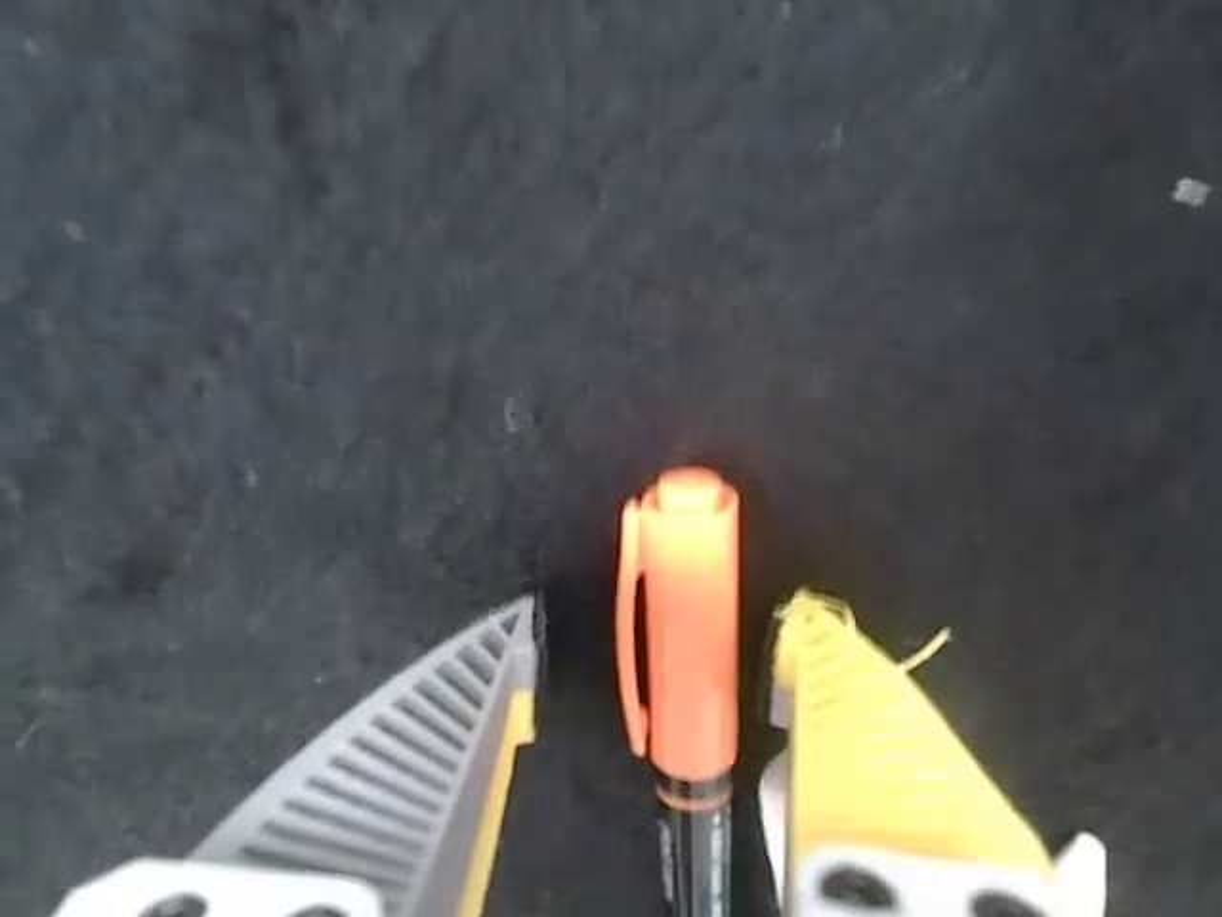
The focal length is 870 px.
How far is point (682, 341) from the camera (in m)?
0.116
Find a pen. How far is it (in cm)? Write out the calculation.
Location: (680, 530)
Endpoints: (621, 692), (737, 692)
Apparent size = 737 - 621 = 116 px
Real size ≈ 1.7 cm
Depth = focal length · real size / apparent size = 870 · 1.7 / 116 = 12.8 cm
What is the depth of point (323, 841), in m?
0.083
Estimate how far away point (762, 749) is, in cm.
13.3
